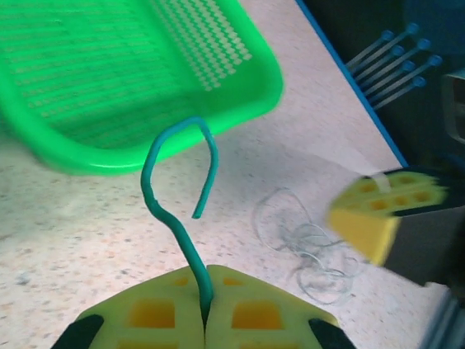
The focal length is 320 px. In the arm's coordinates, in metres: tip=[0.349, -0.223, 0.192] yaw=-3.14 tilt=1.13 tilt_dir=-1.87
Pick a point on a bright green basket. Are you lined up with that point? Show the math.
Bright green basket: at (97, 57)
Going straight down, the gripper lands at: (71, 329)
Error right in the image ≈ -0.032 m (measured in the arm's xy plane; from this camera angle, the point appears right of the landing spot)
Error up in the image ≈ 0.250 m
Image right, in the arm's axes = (cos(yaw), sin(yaw)) = (cos(-3.14), sin(-3.14)) = (-1.000, -0.002)
Image up, in the arm's axes = (-sin(yaw), cos(yaw)) = (0.002, -1.000)
Move = error right · image right + error up · image up = -0.032 · (-1.000, -0.002) + 0.250 · (0.002, -1.000) = (0.033, -0.250) m
Goal = tip + move = (0.349, -0.223) + (0.033, -0.250) = (0.382, -0.473) m
Distance to move = √(0.033² + (-0.250)²) = 0.252 m
Lined up (within 0.02 m)? 0.252 ≥ 0.02, so no
